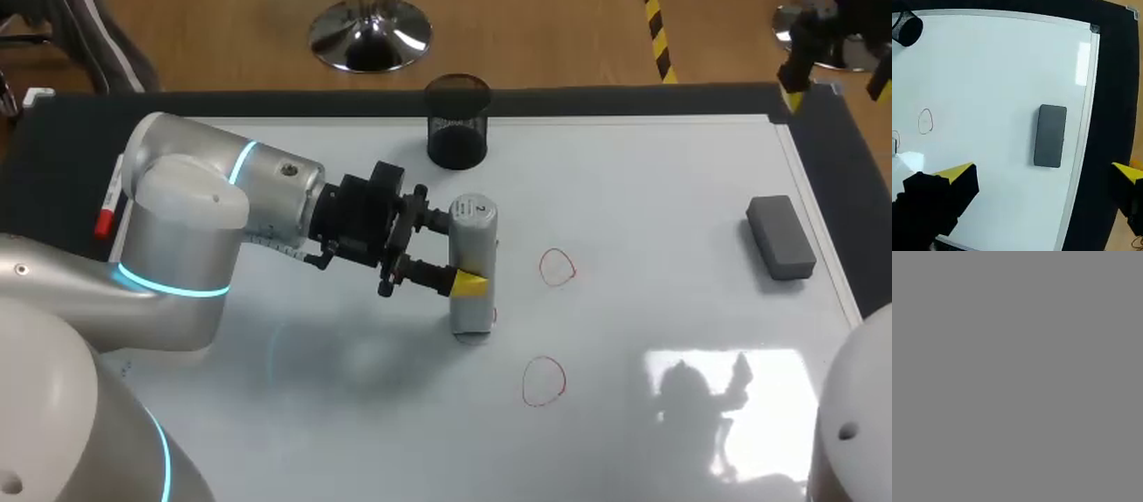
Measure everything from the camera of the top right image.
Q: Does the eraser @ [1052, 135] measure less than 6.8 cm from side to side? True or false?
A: True.
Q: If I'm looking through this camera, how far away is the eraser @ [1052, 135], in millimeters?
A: 315 mm.
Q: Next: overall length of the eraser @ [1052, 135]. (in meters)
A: 0.107 m.
